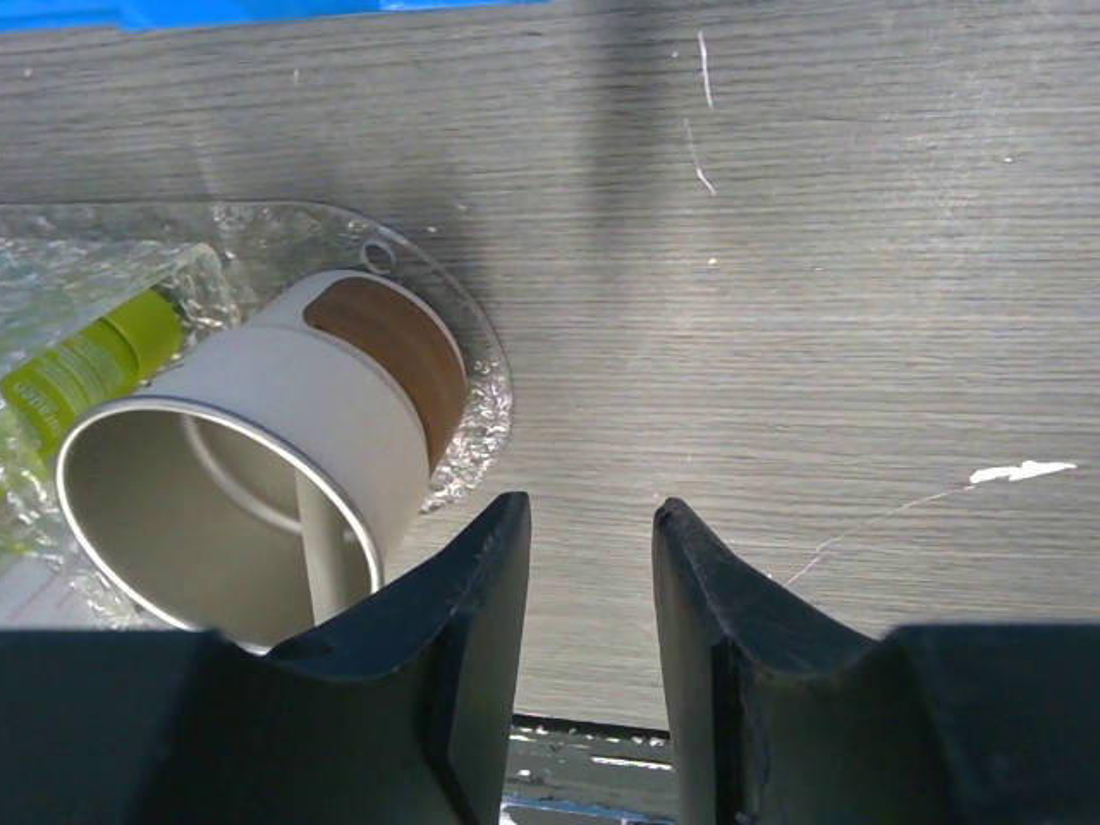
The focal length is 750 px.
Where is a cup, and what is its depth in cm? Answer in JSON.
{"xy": [243, 473], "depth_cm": 21.7}
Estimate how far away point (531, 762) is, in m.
0.36
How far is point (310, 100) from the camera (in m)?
0.20
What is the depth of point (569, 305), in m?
0.22
